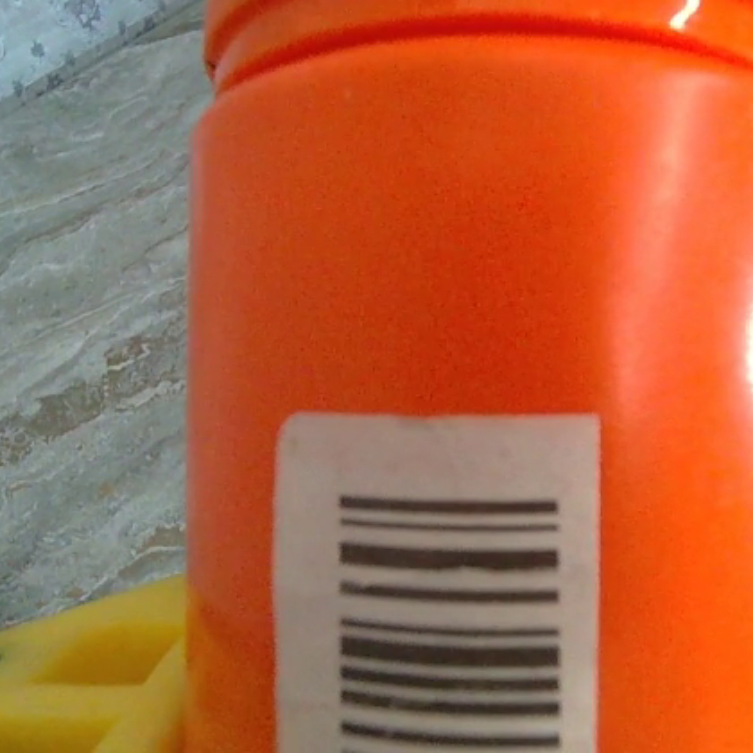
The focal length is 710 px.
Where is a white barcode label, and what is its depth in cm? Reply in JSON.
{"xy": [434, 538], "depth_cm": 4.5}
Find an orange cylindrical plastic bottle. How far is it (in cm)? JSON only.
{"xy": [506, 142], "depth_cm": 4.4}
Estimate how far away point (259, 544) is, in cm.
4.9
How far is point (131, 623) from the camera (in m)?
0.07
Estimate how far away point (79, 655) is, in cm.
6.6
